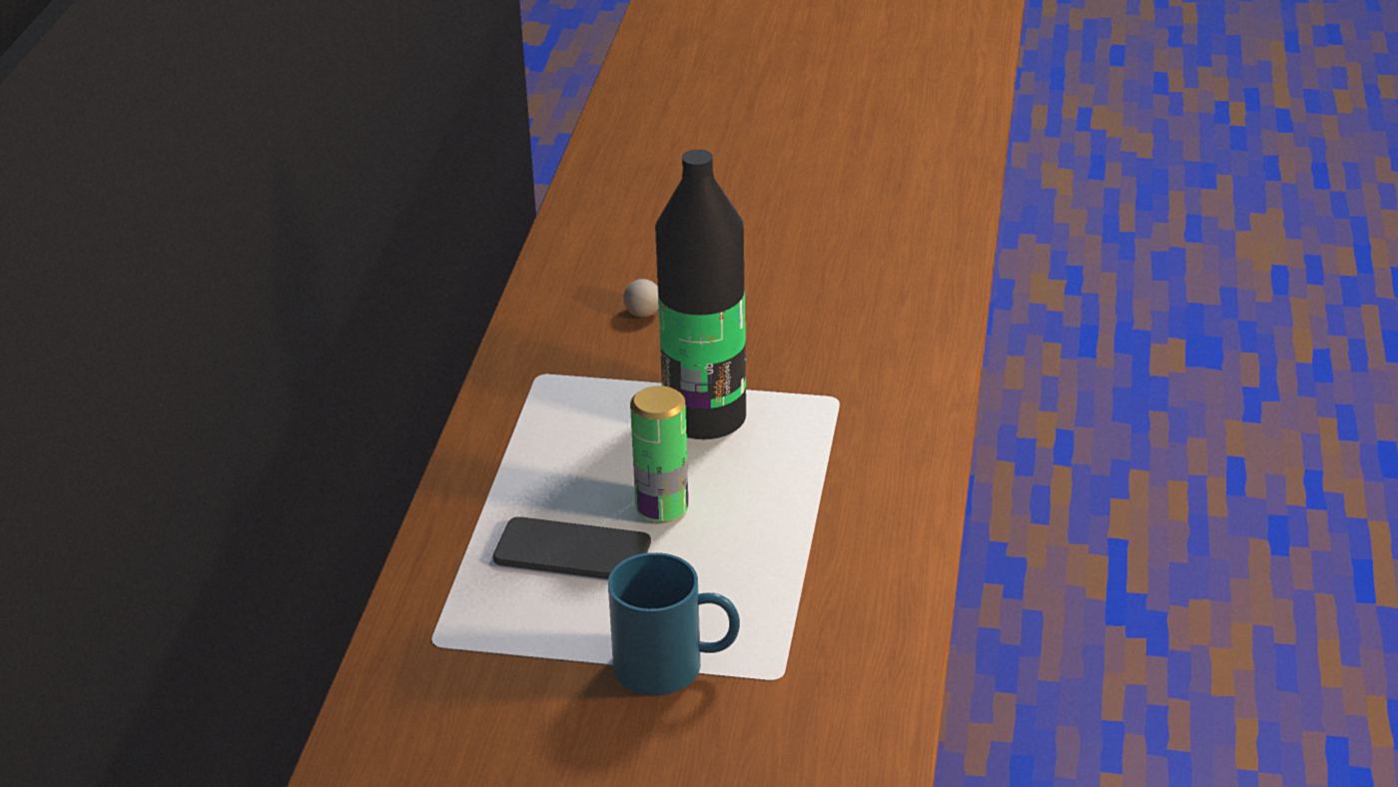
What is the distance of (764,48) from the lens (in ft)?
10.023

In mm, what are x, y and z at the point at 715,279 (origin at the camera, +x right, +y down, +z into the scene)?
(16, -113, 2223)

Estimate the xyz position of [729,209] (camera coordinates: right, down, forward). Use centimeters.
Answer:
(3.0, -18.1, 221.5)

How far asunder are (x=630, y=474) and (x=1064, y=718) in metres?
1.039

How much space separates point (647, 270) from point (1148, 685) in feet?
3.350

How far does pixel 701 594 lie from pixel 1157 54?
2.958m

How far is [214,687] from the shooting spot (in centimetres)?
238.3

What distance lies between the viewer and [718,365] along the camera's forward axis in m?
2.284

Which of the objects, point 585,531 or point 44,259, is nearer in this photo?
point 44,259

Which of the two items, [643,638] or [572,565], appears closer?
[643,638]

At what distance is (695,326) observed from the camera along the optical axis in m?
2.253

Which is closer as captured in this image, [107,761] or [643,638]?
[643,638]

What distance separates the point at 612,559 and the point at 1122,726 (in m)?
1.151

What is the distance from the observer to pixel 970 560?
3.356 m

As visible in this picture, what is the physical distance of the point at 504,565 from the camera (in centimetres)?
217.5

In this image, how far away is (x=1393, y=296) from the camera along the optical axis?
390.7 centimetres

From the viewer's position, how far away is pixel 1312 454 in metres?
3.546
